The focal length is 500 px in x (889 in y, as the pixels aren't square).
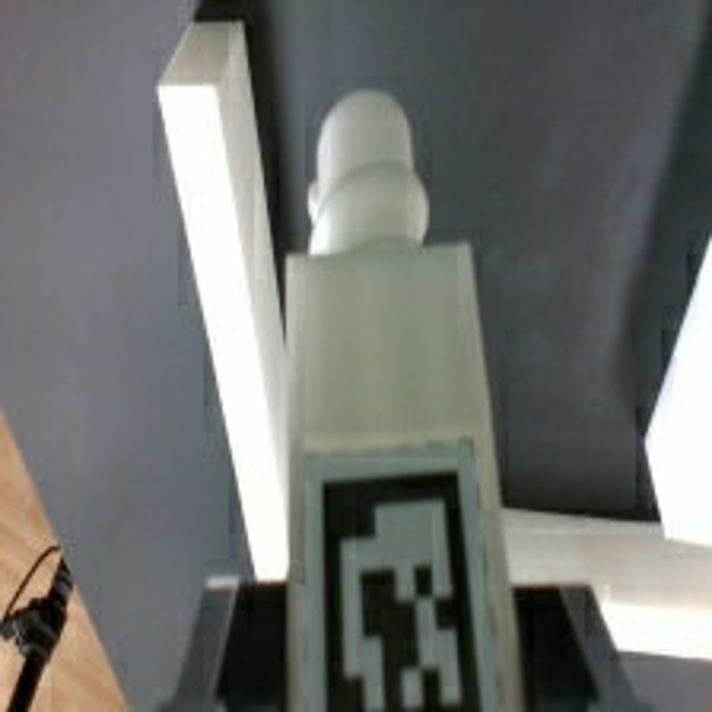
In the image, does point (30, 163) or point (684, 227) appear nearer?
point (684, 227)

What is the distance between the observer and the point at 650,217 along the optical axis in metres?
0.196

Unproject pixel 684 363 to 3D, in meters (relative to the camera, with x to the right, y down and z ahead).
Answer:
(0.134, 0.003, 0.209)

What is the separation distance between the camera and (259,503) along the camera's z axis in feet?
0.820

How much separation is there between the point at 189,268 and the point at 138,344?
47 mm

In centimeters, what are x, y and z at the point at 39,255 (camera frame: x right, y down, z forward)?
(-15.7, -2.6, 24.6)

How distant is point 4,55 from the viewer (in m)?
0.206

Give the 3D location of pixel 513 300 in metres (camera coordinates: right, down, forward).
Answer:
(0.066, -0.012, 0.219)

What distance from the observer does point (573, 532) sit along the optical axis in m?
0.258

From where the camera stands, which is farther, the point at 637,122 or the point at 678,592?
the point at 678,592

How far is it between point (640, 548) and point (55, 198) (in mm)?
296

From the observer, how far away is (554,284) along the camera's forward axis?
8.38 inches

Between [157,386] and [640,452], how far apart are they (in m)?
0.246

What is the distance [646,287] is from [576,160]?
4.7 centimetres

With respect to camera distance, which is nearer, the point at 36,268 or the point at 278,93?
the point at 278,93

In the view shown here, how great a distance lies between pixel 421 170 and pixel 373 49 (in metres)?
0.033

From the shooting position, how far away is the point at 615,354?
0.728 feet

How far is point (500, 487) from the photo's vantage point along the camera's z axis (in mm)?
264

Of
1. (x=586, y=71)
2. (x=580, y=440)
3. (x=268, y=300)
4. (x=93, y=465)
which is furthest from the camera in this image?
(x=93, y=465)

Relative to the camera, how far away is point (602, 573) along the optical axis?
24.7 centimetres

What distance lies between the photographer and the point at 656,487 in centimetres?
23.2

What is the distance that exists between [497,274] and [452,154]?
3.8cm

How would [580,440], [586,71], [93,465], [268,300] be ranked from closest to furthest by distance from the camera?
[586,71] < [268,300] < [580,440] < [93,465]
